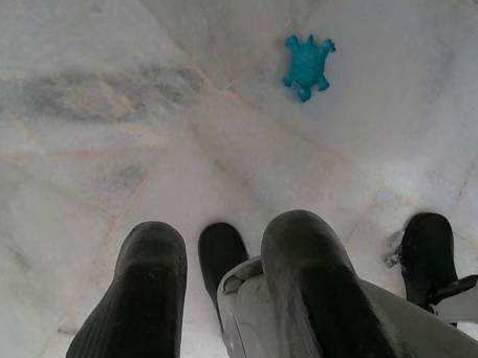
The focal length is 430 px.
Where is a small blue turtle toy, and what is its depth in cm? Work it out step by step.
Location: (307, 64)
Edges: (307, 100), (310, 36)
Apparent size = sqrt((310 - 307)^2 + (100 - 36)^2) = 64 px
Actual size ≈ 8.6 cm
Depth = focal length * actual size / apparent size = 430 * 8.6 / 64 = 57.8 cm
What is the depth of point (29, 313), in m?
0.63
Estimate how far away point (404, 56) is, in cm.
60.1
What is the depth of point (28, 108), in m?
0.61
